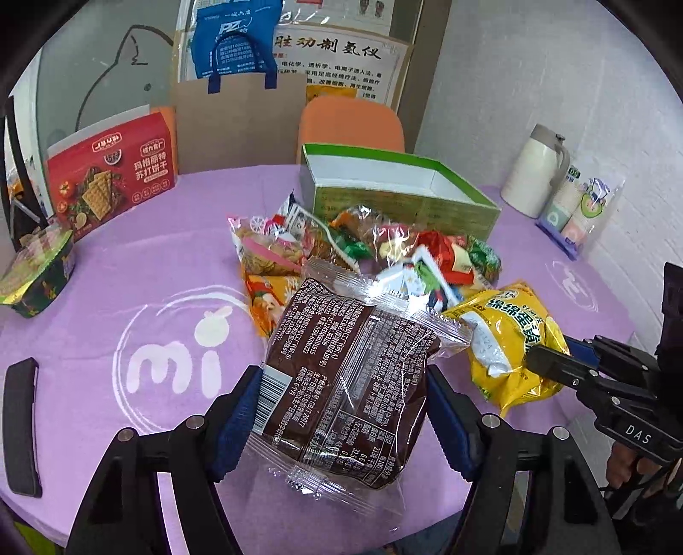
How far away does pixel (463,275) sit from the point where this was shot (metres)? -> ~0.265 metres
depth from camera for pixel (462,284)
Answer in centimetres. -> ~26.8 centimetres
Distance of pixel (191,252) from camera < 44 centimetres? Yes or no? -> Yes
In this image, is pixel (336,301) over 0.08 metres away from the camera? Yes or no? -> Yes
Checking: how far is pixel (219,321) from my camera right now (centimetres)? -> ~20.7 centimetres
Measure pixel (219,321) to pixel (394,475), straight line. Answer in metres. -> ~0.182 metres
